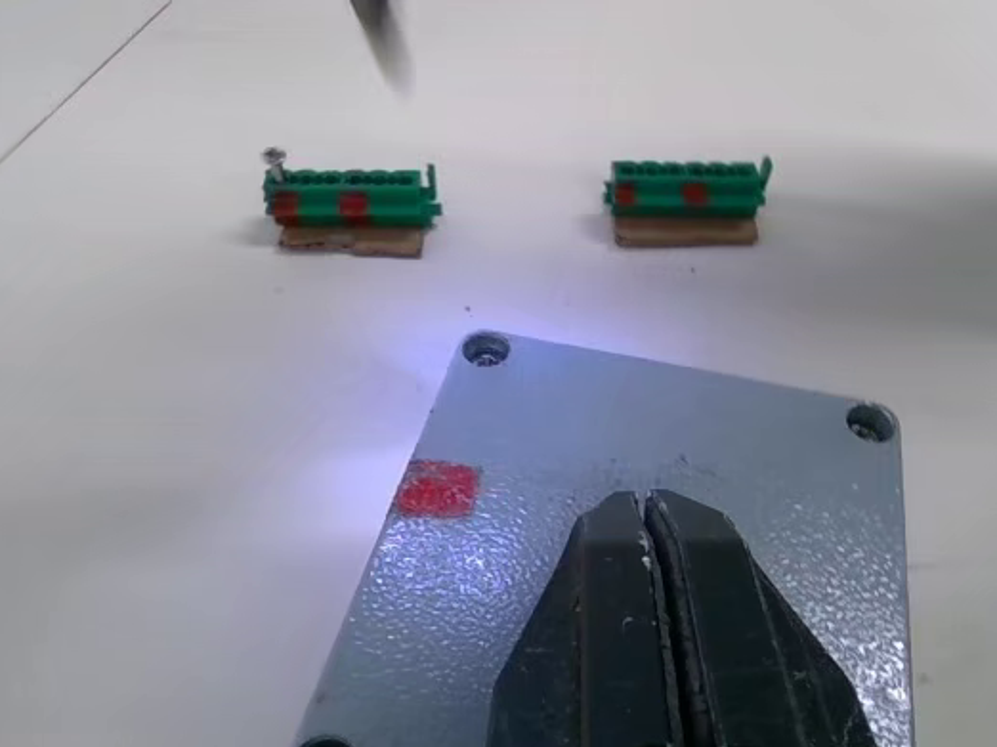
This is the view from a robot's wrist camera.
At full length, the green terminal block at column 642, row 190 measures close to 4.5 cm.
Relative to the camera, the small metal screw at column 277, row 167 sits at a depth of 19.7 cm.
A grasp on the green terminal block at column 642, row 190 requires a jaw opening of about 1.5 cm.
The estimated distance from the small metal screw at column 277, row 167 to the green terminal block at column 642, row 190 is 9.9 cm.
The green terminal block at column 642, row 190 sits 21.0 cm from the camera.
